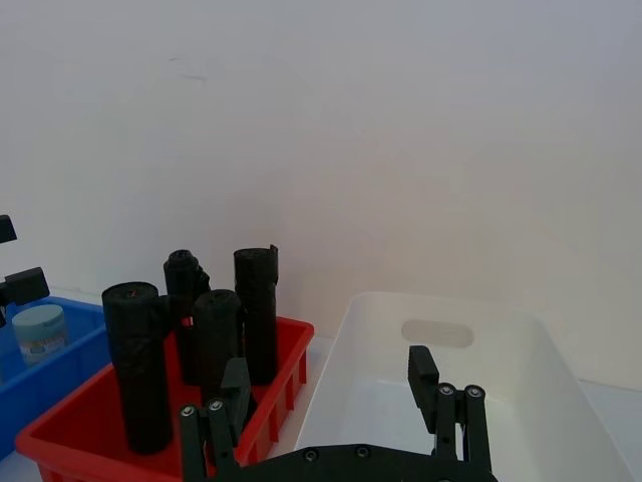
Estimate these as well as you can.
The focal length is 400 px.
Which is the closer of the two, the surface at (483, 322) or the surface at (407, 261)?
surface at (483, 322)

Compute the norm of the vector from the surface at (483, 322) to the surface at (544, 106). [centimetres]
23.8

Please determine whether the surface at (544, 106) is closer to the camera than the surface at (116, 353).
No.

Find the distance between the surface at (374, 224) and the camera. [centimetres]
50.3

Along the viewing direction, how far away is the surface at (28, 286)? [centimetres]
23.3

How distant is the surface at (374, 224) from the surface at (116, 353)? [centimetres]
31.8

